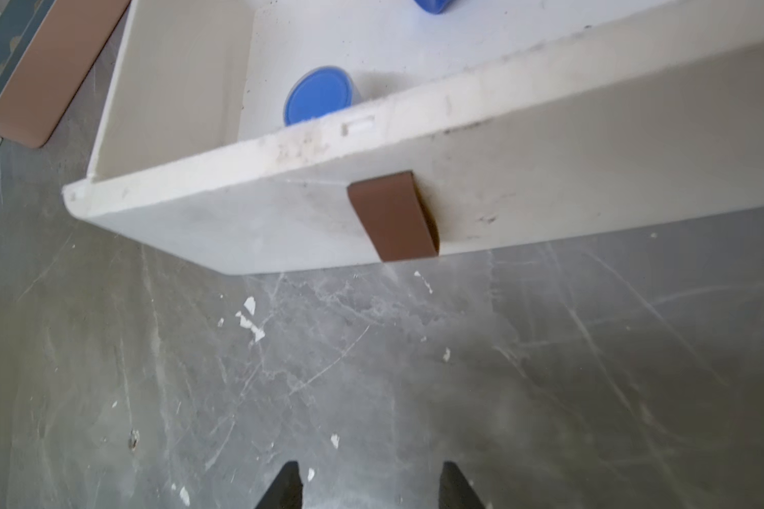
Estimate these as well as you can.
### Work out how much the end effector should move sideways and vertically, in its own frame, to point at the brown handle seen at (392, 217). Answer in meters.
You'd move 0.008 m to the right and 0.059 m up.

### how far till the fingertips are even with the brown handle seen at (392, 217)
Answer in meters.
0.037 m ahead.

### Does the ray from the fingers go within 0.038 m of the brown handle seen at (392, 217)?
no

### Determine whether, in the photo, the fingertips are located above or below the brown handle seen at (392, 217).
The fingertips appear below the brown handle seen at (392, 217) in the photo.

